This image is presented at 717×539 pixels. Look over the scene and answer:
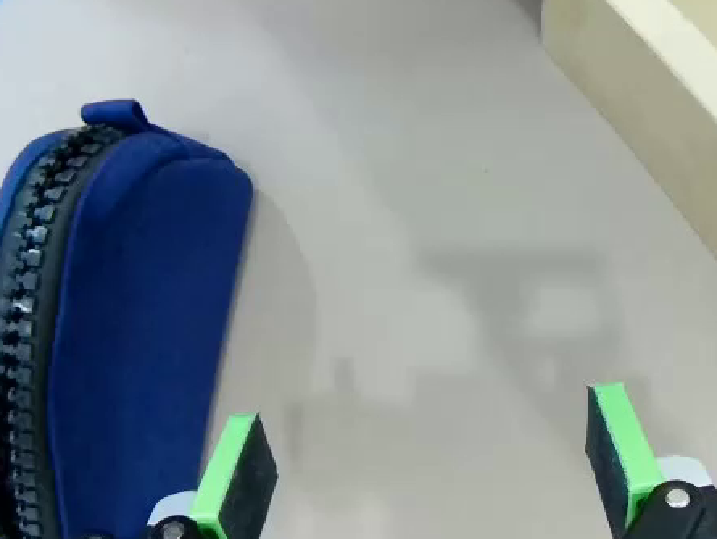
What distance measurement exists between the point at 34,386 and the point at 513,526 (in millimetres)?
199

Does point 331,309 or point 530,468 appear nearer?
point 530,468

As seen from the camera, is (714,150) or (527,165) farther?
(527,165)

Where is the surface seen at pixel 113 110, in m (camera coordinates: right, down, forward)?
(-0.098, -0.061, 0.212)

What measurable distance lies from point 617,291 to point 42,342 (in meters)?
0.22

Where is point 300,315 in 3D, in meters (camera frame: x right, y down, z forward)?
(-0.026, 0.021, 0.262)

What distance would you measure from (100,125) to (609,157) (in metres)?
0.21

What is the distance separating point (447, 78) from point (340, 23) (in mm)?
61

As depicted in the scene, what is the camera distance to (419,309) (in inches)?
9.79

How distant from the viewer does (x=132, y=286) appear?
0.695 feet

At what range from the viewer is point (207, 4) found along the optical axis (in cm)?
28.8

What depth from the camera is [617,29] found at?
0.543 feet

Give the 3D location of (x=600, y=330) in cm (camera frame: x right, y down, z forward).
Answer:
(10.1, 2.6, 22.9)

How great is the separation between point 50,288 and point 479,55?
0.665 feet

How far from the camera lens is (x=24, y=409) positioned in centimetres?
17.9

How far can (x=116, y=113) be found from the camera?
212mm

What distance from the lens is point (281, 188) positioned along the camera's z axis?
0.880ft

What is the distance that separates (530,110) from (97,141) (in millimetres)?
181

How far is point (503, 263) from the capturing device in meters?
0.24

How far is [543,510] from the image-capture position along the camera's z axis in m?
0.23

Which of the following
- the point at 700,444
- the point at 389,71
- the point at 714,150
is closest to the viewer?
the point at 714,150

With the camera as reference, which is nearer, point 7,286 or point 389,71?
point 7,286

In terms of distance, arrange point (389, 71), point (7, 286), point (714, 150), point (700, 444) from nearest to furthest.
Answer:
point (714, 150)
point (7, 286)
point (700, 444)
point (389, 71)
